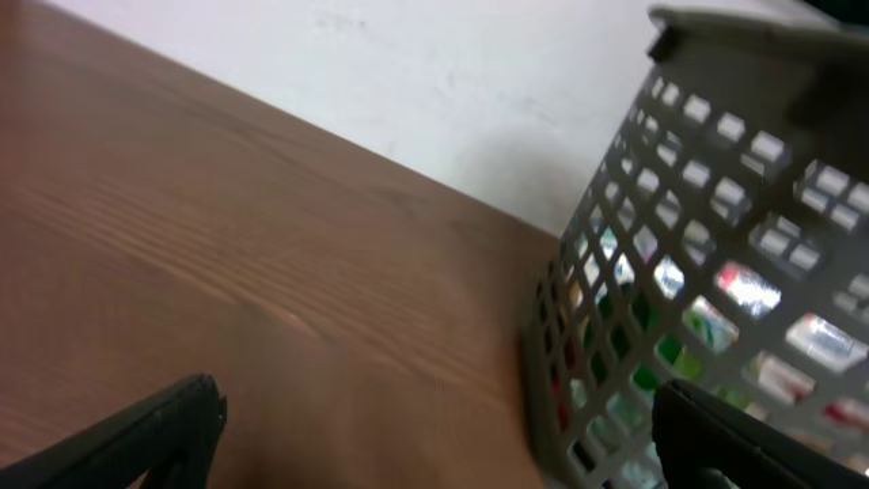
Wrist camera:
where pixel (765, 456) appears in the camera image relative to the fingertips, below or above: below
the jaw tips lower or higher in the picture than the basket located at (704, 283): lower
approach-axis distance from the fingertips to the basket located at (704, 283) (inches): 3.8
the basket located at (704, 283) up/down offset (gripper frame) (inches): down 1.1
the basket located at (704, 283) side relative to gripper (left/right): right
